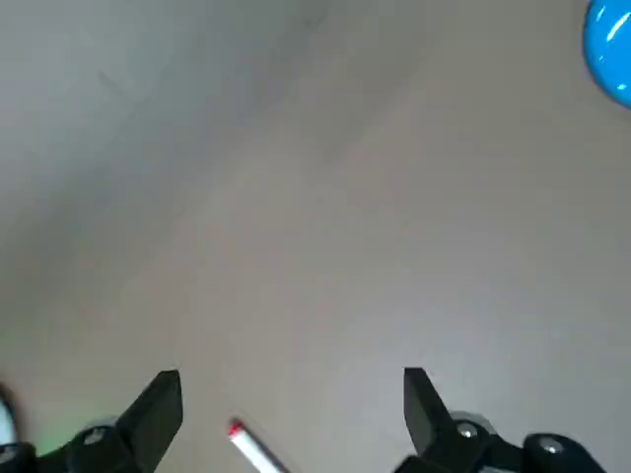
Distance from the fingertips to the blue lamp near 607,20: 369 millimeters.
